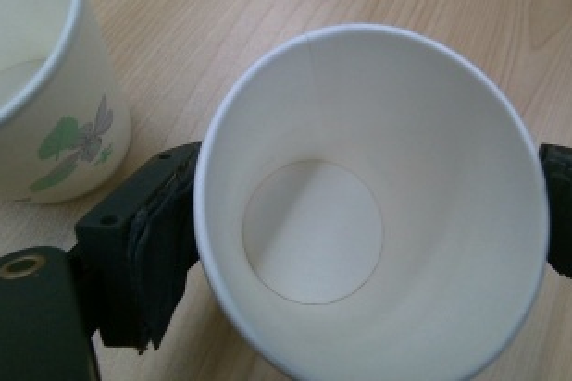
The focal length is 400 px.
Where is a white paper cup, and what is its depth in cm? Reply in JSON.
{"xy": [371, 198], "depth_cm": 14.3}
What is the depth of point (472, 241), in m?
0.094
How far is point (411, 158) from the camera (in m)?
0.113
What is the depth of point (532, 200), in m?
0.084
